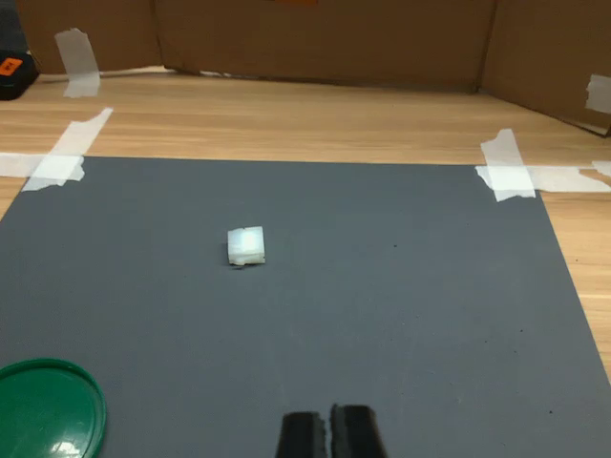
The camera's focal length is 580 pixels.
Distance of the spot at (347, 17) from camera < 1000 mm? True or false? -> true
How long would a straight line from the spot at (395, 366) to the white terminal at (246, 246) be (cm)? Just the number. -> 12.7
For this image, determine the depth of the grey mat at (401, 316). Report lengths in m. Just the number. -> 0.361
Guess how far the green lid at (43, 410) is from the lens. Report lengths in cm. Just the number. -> 31.2
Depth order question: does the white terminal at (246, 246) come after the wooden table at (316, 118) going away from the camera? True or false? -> false
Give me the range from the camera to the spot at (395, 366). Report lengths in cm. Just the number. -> 33.4
